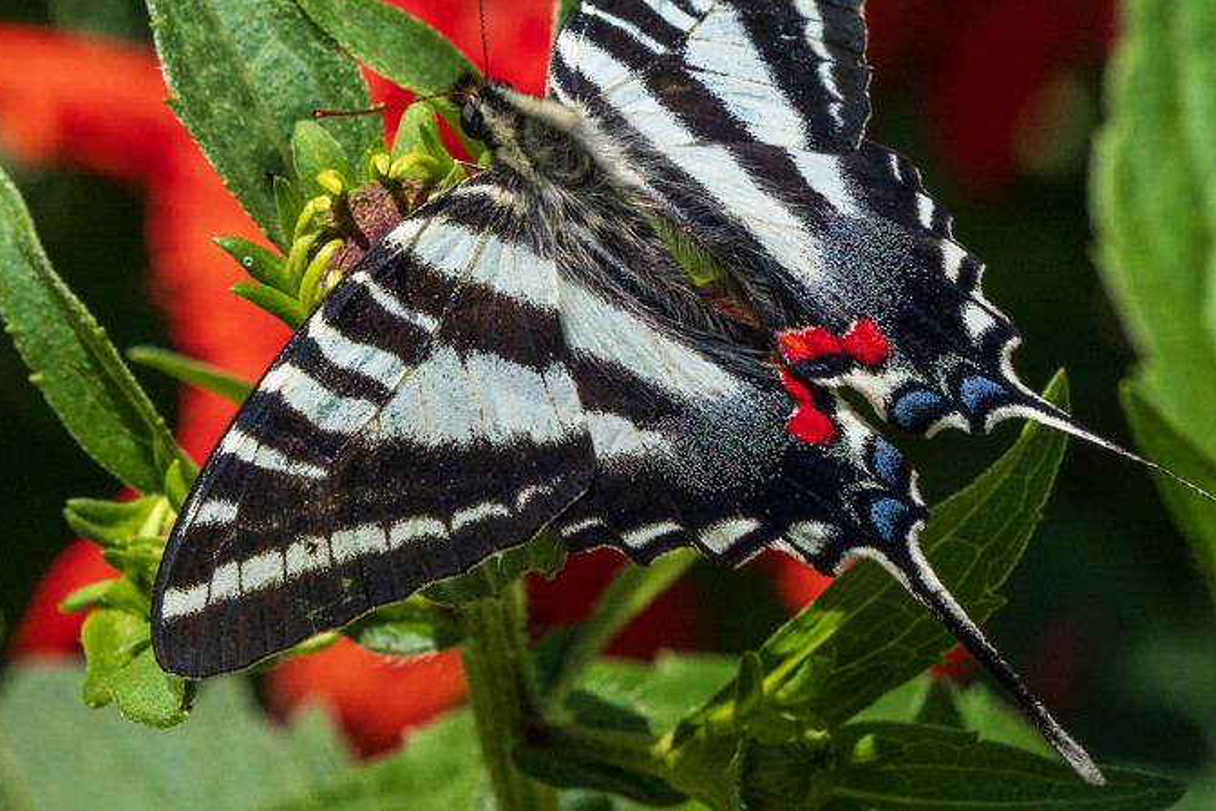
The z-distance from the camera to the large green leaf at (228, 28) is 21.4 cm.
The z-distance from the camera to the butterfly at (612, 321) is 22.2 cm.
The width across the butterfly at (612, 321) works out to 6.7 cm.
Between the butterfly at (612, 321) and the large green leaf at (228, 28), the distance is 3.5 cm.
